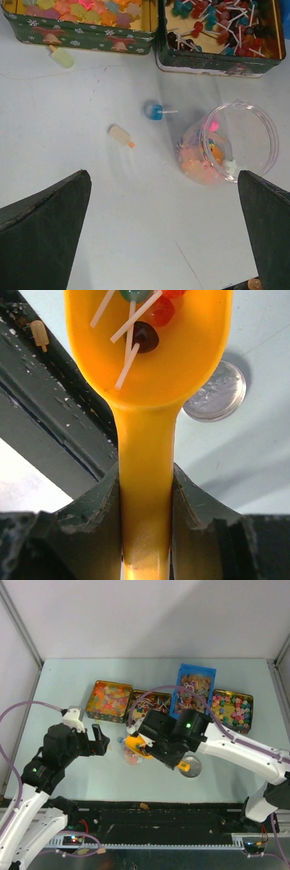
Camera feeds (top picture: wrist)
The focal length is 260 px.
Input: Report fingertip-to-blue lollipop located at x=154, y=111 range. Measure in mm.
Output: 200 millimetres.
